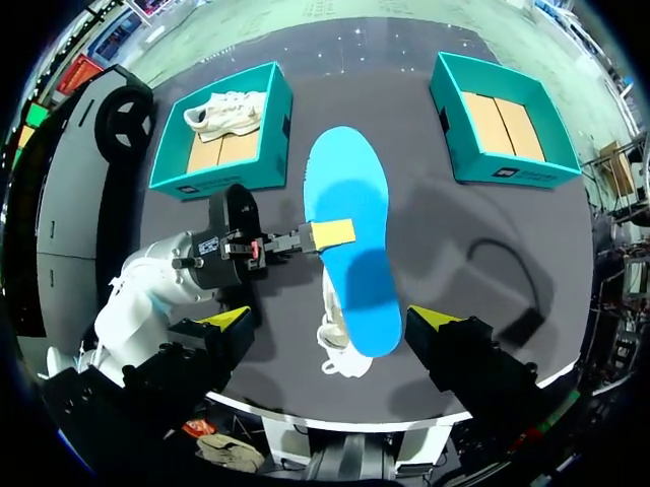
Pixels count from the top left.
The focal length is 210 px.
Of the point at (368, 250) and the point at (415, 289), the one nearer the lens is the point at (368, 250).
Along the camera's viewing axis, the point at (307, 141) is 499 millimetres out.
Depth comparison of the point at (496, 316) and the point at (347, 137): the farther is the point at (496, 316).
The distance between the camera and the point at (324, 361) comes out to 432 millimetres.
Seen from the camera, the point at (325, 329) lies at a depth of 308 millimetres.
The point at (368, 250) lies at a distance from the point at (307, 141) of about 394 millimetres.
